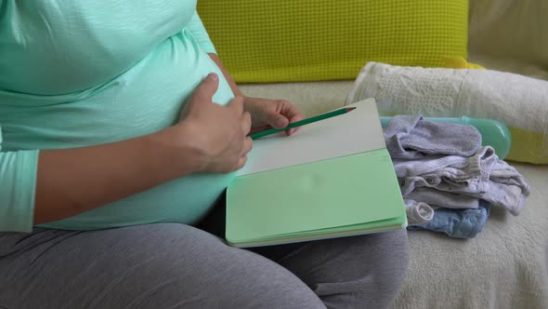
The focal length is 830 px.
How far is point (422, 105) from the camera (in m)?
1.277
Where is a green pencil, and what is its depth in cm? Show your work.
Pixel: (303, 122)
Opposite edges: (251, 137), (355, 107)
Size in pixels = √((355 − 251)² + (137 − 107)²) = 108 px
Real size ≈ 15.1 cm
Distance = focal length × real size ÷ size in pixels = 830 × 15.1 ÷ 108 = 116.0 cm
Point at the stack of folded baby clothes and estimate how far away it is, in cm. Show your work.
Pixel: (450, 175)
Opposite edges: (384, 130), (516, 214)
Size in pixels = √((516 − 384)² + (214 − 130)²) = 156 px
Real size ≈ 21.1 cm
Distance = focal length × real size ÷ size in pixels = 830 × 21.1 ÷ 156 = 112.3 cm
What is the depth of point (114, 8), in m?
0.963
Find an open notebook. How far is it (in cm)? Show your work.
Pixel: (317, 184)
Opposite edges: (228, 214), (389, 158)
Size in pixels = √((389 − 228)² + (214 − 158)²) = 170 px
Real size ≈ 21.0 cm
Distance = focal length × real size ÷ size in pixels = 830 × 21.0 ÷ 170 = 102.5 cm
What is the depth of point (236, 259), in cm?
95.2
